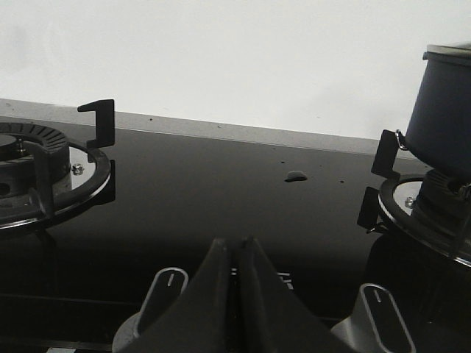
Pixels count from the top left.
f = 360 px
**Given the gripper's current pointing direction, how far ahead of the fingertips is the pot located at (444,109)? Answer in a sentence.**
That'd be 6.9 inches.

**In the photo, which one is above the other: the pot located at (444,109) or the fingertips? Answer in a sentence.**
The pot located at (444,109) appears above the fingertips in the photo.

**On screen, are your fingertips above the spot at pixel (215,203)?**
No.

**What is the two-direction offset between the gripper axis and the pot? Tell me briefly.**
6.4 inches right and 0.4 inches up, then it's aligned.

